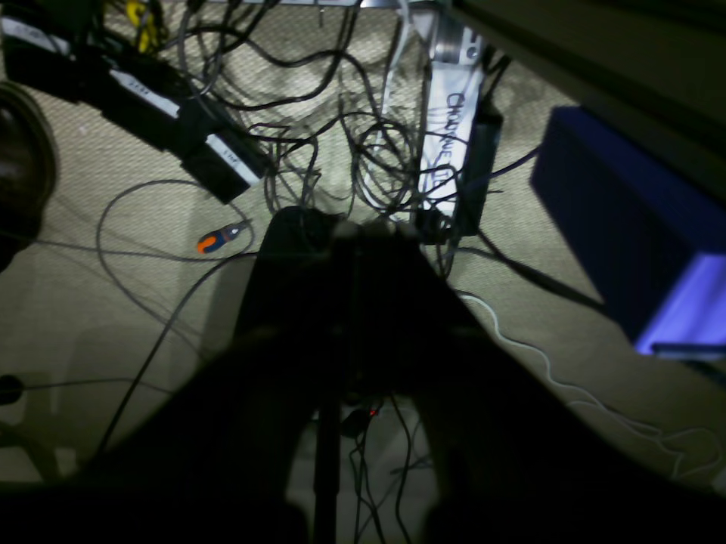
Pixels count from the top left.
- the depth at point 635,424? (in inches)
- 39.4 in
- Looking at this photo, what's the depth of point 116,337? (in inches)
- 31.3 in
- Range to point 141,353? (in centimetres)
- 82.1 cm
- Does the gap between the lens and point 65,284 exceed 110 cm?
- no
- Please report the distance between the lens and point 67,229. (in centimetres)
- 66.0 cm
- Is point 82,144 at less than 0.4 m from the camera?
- no
